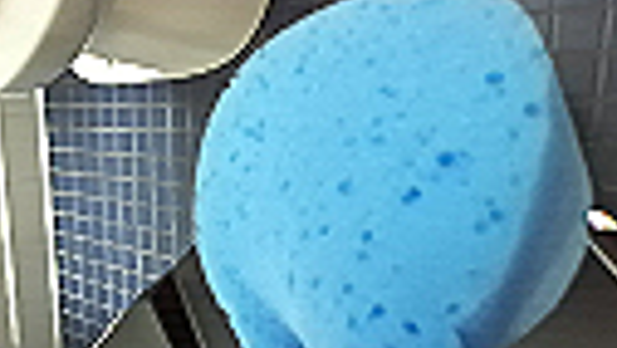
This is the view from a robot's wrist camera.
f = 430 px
Query: The surface at [154, 335] to the surface at [36, 301], how far?
A. 759 millimeters
B. 519 millimeters
Result: A. 759 millimeters
Query: The surface at [41, 267]: less than 700 millimeters from camera?
A. Yes
B. No
Result: B. No
Query: For this image, determine the depth of the surface at [178, 61].
A. 426 millimeters
B. 701 millimeters
Result: B. 701 millimeters
Query: How distant is the surface at [41, 267] from the surface at [22, 213]?
A. 153 millimeters
B. 74 millimeters
Result: A. 153 millimeters
Query: Give me the range from the camera to the surface at [7, 26].
A. 216 millimeters
B. 74 millimeters
C. 371 millimeters
D. 126 millimeters
Result: C. 371 millimeters
